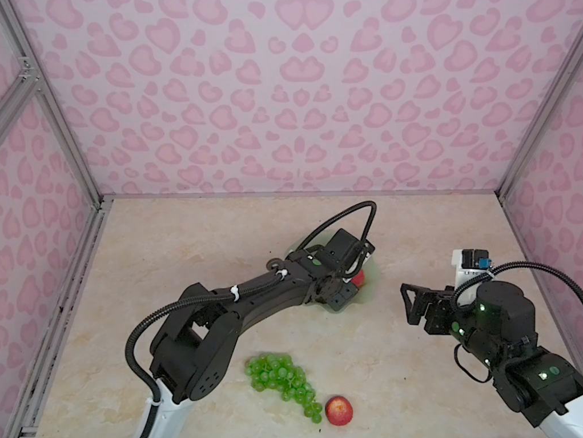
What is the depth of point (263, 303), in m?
0.599
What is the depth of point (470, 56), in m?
0.962
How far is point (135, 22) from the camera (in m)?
0.902
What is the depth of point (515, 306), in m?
0.541
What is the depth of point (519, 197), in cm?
120.7
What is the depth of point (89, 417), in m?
0.850
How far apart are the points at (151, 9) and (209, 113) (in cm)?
26.4
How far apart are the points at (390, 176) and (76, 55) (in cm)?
85.6
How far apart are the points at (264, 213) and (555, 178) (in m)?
0.739
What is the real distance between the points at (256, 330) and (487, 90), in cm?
79.1
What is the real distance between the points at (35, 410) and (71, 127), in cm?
66.7
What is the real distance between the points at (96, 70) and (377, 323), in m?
0.865
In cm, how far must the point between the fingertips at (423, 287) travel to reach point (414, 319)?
9.6
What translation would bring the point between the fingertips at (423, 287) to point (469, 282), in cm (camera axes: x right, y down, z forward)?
1.9, -2.5, -13.9
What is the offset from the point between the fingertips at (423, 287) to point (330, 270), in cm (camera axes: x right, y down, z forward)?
-17.6, -3.7, -6.5
